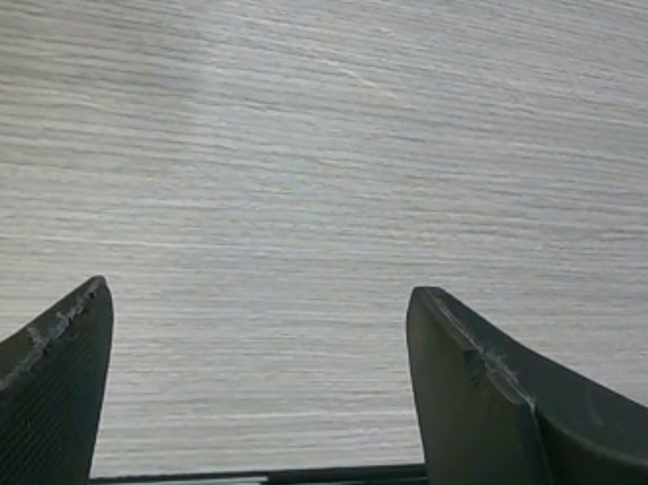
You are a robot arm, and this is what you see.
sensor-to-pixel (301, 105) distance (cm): 27.8
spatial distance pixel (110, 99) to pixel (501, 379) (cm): 19.1
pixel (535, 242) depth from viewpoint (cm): 34.6
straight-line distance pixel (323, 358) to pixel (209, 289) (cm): 6.3
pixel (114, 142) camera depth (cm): 25.8
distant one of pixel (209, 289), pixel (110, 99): pixel (209, 289)
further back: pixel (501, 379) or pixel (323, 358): pixel (323, 358)
